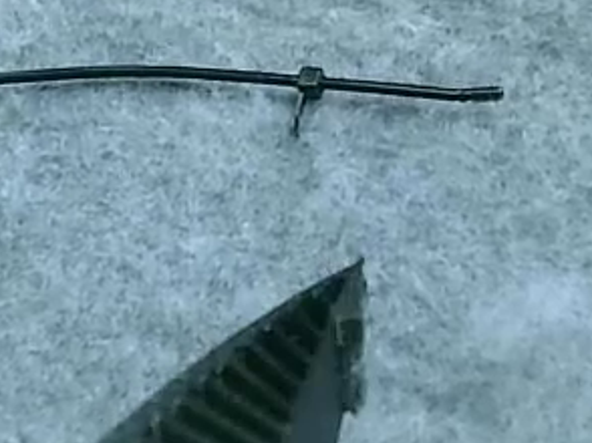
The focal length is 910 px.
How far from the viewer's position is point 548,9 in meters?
0.157

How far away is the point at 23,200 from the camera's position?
174 mm

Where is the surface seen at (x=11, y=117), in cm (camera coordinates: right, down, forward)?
(-5.4, -2.0, 17.8)

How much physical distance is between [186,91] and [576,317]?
0.266 ft

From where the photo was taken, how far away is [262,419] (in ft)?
0.350

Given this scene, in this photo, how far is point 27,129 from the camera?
6.97 inches

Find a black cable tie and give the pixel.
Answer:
(311, 81)

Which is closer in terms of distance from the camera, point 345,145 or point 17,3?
point 345,145

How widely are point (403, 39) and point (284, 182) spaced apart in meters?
0.034

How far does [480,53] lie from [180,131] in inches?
2.23

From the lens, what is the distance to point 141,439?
0.100m

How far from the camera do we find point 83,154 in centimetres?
17.3

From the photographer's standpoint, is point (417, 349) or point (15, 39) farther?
point (15, 39)

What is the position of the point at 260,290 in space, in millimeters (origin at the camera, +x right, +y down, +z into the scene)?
(-6, 12, 160)

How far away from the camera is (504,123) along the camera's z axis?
0.510ft

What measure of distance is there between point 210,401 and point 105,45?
3.63 inches

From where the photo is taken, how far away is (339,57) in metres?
0.165
